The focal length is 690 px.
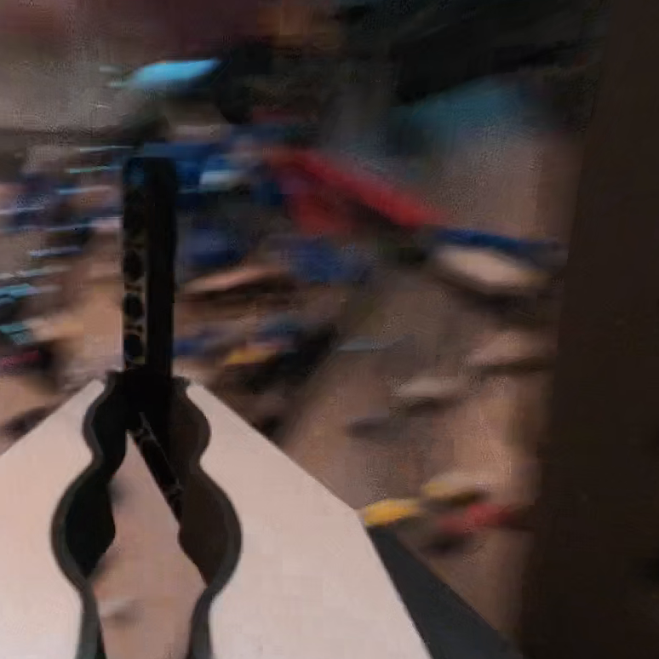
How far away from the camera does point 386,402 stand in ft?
0.586

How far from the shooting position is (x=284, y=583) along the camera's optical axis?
0.082 metres

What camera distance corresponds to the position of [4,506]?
0.086m

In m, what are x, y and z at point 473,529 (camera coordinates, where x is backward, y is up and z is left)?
(-0.158, -0.045, -0.031)

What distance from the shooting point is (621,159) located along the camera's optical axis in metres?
0.152

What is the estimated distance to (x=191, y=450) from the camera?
11.3 cm

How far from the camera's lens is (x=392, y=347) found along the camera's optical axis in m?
0.184

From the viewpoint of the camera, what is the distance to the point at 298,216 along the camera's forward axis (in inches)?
8.31

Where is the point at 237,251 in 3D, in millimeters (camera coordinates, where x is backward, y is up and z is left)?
(-217, 22, 29)

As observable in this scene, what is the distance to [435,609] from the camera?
8.2 cm

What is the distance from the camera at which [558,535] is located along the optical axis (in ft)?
0.435
